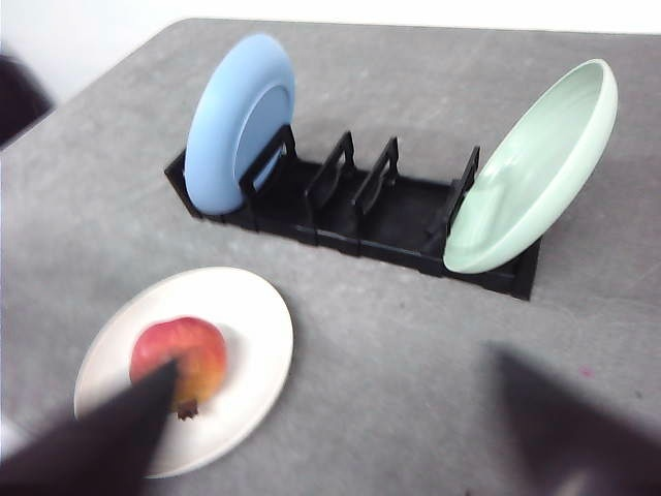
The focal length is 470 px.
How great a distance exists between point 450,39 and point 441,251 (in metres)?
0.450

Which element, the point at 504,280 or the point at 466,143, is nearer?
the point at 504,280

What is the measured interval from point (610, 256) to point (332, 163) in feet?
0.945

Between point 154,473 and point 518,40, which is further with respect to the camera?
point 518,40

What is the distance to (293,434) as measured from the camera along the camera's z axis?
38.3 cm

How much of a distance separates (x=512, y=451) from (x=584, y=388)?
0.311 m

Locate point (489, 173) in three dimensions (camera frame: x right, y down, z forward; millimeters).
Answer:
(152, -75, 476)

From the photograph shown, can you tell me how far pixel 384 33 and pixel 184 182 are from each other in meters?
0.461

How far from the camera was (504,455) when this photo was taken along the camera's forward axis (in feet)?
0.340

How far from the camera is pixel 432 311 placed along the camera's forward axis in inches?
17.03

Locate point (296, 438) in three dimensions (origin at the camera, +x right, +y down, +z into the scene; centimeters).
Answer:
(-3.5, 15.6, 38.1)

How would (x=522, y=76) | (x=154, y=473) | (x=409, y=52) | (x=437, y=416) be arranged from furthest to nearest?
(x=409, y=52), (x=522, y=76), (x=437, y=416), (x=154, y=473)

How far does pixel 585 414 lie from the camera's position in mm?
86

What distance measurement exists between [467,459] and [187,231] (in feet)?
1.310

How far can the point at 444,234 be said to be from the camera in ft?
1.428

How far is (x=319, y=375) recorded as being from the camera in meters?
0.413

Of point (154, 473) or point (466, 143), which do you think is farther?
point (466, 143)

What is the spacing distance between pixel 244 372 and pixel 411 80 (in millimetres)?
486

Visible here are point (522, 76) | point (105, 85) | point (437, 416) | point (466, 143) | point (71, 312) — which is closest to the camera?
point (437, 416)

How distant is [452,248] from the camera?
17.50 inches

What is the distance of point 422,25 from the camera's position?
0.791 meters

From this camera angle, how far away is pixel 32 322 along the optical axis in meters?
0.521

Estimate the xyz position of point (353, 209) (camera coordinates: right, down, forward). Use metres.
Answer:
(0.014, -0.036, 0.448)
